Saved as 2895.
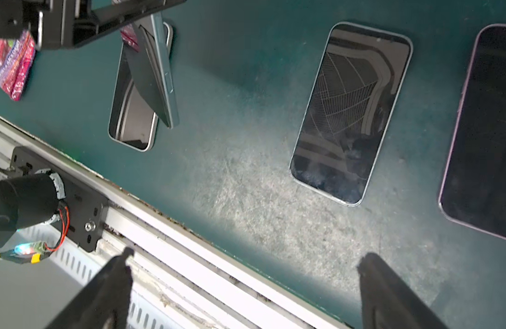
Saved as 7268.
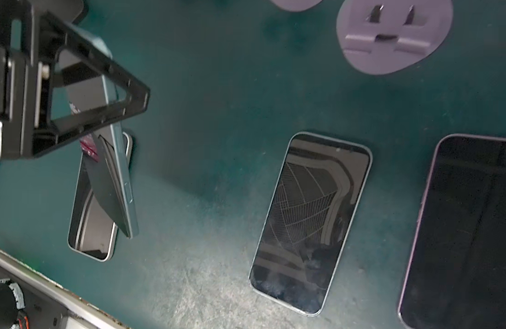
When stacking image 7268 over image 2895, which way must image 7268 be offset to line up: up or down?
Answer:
up
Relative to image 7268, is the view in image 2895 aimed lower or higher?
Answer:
lower
